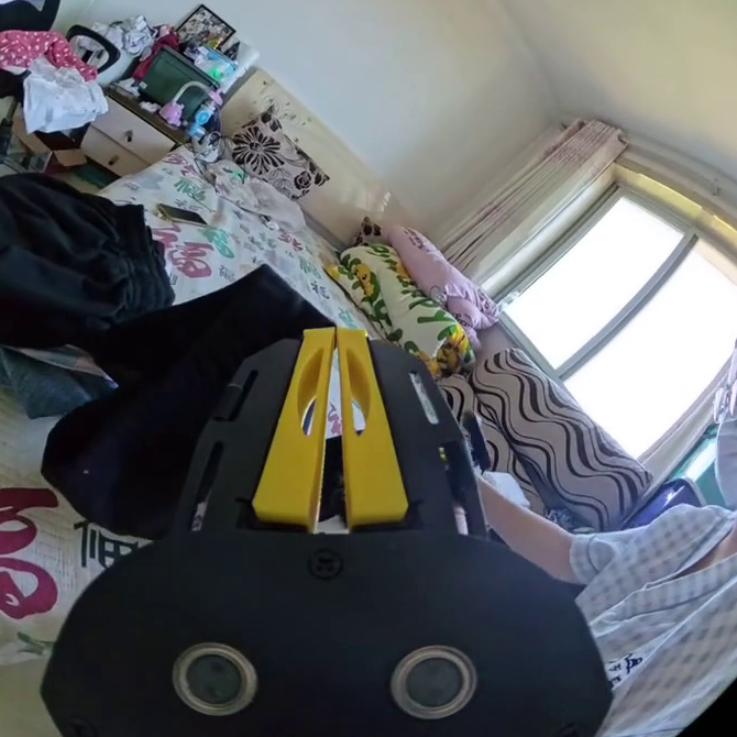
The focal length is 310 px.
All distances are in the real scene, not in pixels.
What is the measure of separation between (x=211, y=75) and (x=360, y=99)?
1.276 m

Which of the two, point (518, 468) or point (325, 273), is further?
point (325, 273)

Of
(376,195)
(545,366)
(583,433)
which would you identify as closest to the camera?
(583,433)

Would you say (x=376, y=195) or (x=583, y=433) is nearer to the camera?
(x=583, y=433)

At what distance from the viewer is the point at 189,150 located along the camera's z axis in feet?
4.601

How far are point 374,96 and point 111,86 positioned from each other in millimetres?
2114

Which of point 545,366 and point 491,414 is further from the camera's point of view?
point 545,366

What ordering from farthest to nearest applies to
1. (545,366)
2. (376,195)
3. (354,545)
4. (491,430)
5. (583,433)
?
(376,195)
(545,366)
(491,430)
(583,433)
(354,545)

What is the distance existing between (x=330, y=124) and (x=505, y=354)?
7.631 ft

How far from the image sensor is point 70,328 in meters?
0.248

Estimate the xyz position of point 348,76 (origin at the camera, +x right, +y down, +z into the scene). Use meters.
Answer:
(-0.107, -2.393, 1.820)

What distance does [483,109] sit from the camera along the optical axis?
2214 mm

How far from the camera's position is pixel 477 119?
2286 millimetres

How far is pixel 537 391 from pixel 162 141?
2.764 m

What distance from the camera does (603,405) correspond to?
1.817 m

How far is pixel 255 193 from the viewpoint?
171.4 centimetres

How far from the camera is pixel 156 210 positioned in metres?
0.870

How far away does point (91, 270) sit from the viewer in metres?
0.266

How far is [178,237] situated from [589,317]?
265.7cm

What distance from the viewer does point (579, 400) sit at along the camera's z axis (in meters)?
1.954

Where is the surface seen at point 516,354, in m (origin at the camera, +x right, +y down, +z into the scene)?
(0.965, -0.065, 1.908)

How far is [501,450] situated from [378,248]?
1.668m

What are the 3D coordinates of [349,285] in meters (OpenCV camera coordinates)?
(-0.122, -0.536, 1.960)
